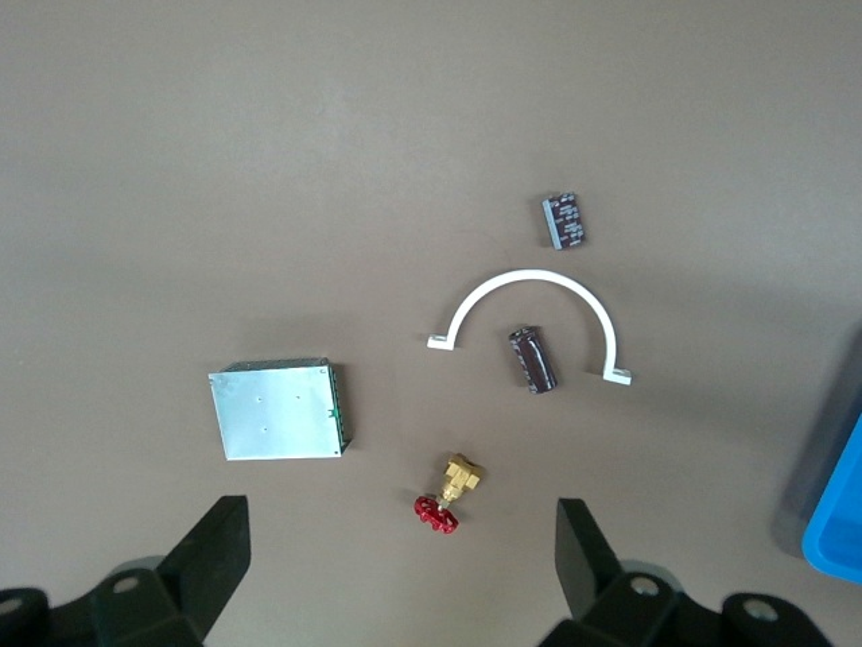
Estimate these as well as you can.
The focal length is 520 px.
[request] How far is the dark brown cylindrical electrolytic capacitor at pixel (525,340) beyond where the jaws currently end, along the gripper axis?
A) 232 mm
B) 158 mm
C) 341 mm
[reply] C) 341 mm
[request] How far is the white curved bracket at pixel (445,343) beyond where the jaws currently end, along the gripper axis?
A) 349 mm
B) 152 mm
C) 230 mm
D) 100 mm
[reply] A) 349 mm
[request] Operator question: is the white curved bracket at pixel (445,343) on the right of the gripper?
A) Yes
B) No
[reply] A) Yes
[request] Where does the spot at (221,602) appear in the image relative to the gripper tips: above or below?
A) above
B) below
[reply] B) below
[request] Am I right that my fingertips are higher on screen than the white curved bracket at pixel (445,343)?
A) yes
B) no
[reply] B) no
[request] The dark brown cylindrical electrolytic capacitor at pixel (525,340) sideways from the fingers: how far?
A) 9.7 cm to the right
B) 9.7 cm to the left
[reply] A) 9.7 cm to the right
